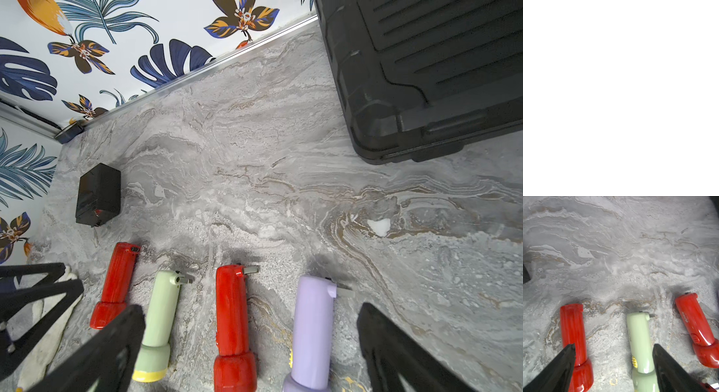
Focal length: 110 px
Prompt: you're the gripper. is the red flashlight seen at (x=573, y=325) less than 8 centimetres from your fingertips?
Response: no

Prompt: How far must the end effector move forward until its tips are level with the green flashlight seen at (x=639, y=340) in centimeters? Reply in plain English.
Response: Roughly 6.6 centimetres ahead of the tips.

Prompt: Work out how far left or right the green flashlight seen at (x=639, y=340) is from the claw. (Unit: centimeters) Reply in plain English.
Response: 4.2 centimetres right, roughly.

